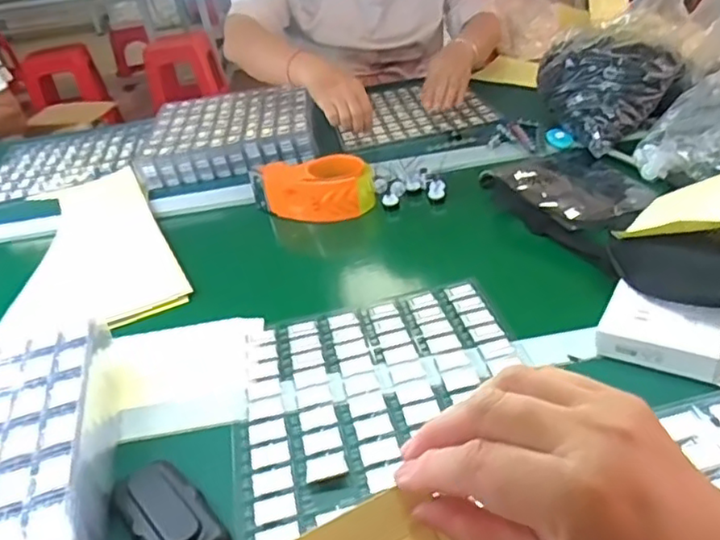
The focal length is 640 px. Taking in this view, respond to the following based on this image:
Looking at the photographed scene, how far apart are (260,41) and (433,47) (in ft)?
1.17

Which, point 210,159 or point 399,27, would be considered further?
point 399,27

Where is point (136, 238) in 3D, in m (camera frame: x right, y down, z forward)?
(-0.287, -0.040, 0.847)

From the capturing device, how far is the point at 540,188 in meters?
0.81

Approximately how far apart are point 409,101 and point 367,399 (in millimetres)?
718

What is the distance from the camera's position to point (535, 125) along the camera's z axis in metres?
0.97

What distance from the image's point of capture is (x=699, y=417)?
40.0cm

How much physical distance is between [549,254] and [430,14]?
0.72 meters

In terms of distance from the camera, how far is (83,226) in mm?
885

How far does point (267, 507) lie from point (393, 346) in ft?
0.63

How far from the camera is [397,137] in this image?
102.7 cm

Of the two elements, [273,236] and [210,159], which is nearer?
[273,236]

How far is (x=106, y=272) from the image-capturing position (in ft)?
2.55

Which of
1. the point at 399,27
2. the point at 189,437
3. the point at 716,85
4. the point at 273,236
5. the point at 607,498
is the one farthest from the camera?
the point at 399,27

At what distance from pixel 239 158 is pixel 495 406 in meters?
0.80

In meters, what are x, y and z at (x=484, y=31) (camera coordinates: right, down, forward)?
(0.236, -0.453, 1.188)

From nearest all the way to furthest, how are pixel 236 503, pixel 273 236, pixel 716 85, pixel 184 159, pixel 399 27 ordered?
pixel 236 503
pixel 716 85
pixel 273 236
pixel 184 159
pixel 399 27

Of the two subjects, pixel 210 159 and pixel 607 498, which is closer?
pixel 607 498

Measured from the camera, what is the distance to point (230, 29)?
1.14 m

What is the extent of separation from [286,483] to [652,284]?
0.40 metres

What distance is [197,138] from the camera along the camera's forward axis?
1.01 metres

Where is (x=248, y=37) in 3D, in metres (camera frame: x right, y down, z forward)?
(-0.196, -0.412, 1.141)

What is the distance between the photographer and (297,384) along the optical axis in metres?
0.58
